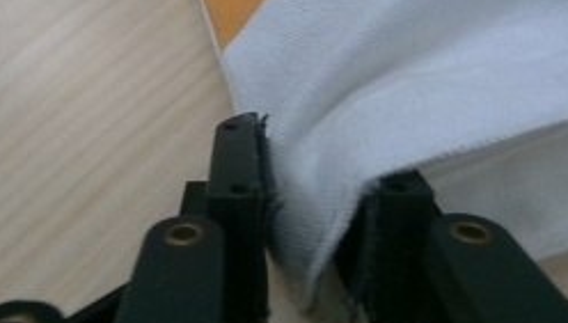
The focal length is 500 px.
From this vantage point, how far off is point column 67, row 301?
12.6 centimetres
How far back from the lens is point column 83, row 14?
18.0 centimetres
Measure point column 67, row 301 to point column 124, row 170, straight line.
3.8 centimetres
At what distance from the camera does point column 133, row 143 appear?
14.7 centimetres
